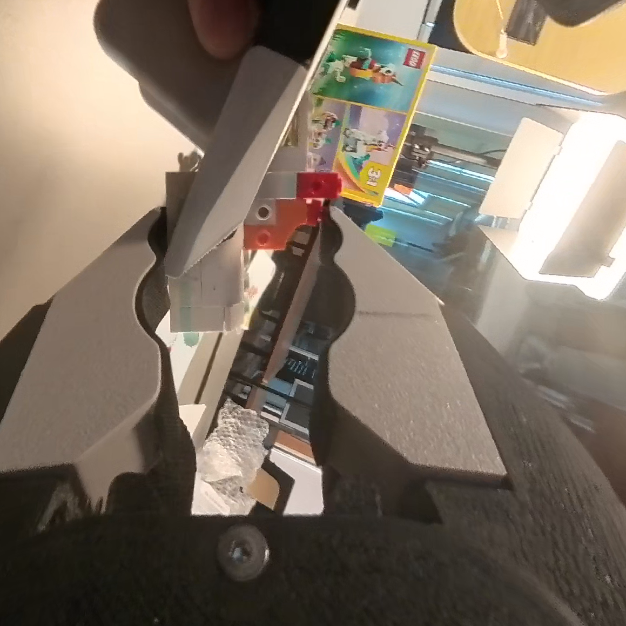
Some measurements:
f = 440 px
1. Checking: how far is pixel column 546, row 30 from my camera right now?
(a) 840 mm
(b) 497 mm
b
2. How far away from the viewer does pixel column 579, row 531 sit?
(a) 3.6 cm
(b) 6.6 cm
b
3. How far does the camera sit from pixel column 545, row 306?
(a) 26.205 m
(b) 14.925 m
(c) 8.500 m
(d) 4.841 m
d
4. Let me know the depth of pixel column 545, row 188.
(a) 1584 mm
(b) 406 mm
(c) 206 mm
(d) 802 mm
d
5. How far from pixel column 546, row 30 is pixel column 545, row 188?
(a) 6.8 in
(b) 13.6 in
b
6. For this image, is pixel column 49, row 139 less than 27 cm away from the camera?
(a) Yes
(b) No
a
